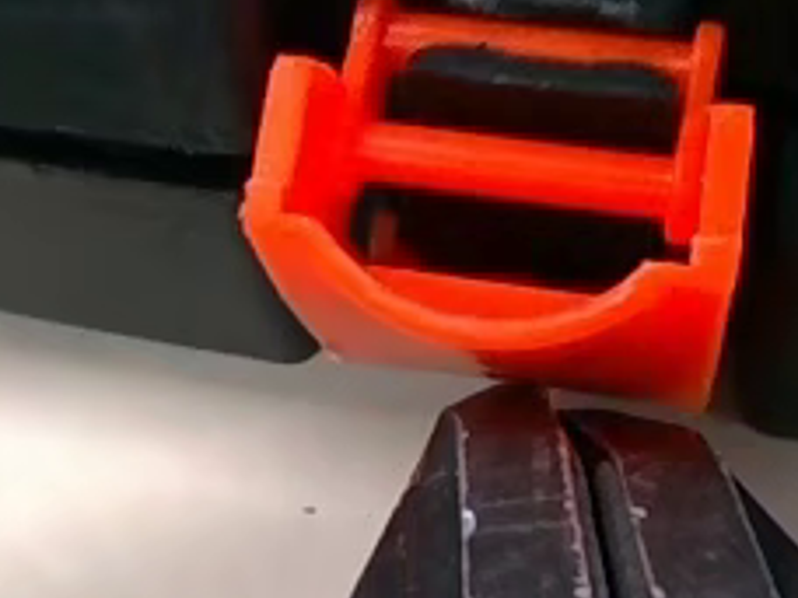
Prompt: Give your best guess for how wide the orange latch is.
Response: About 1 inch, judging by the image.

